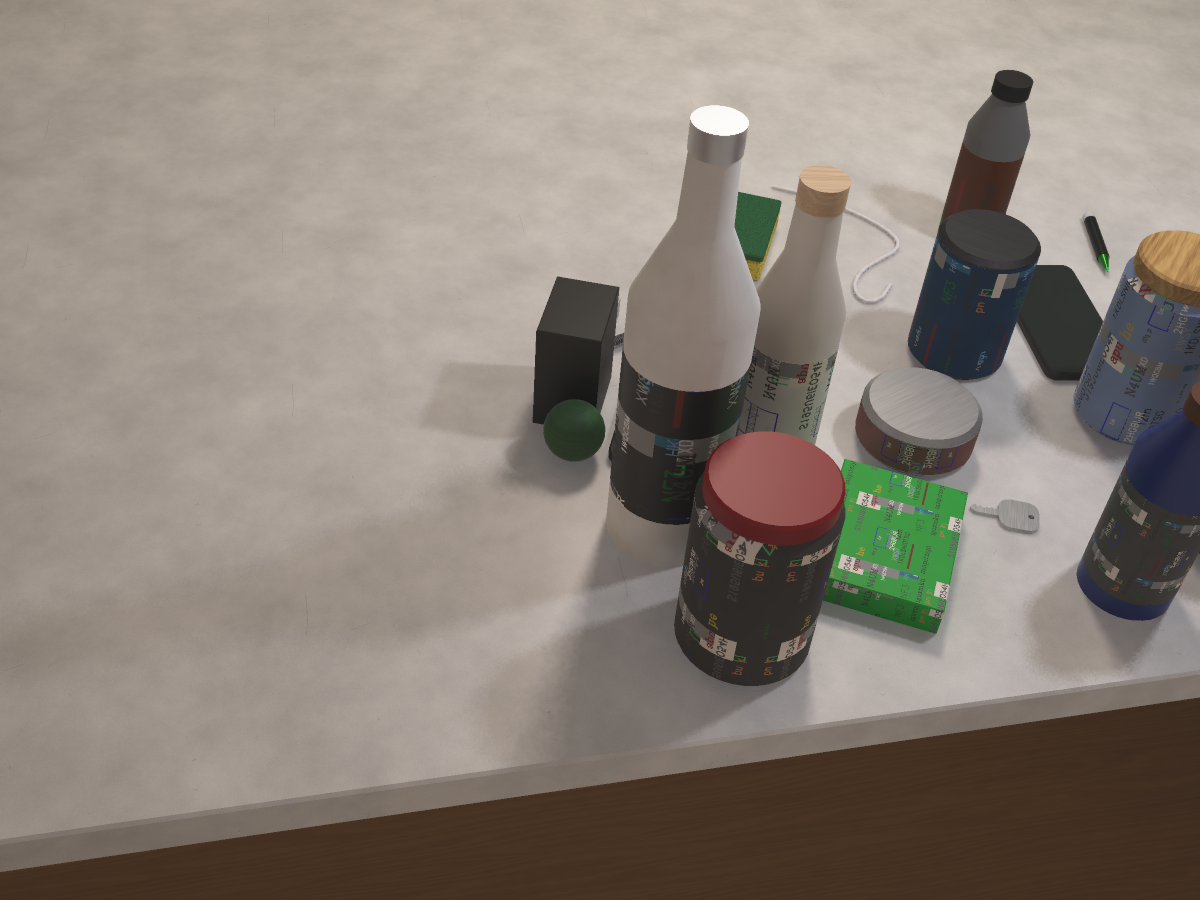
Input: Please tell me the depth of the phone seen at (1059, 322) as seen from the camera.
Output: 107.1 centimetres.
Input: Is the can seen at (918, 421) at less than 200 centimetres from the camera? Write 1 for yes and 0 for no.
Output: 1
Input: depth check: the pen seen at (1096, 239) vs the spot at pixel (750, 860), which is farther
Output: The spot at pixel (750, 860).
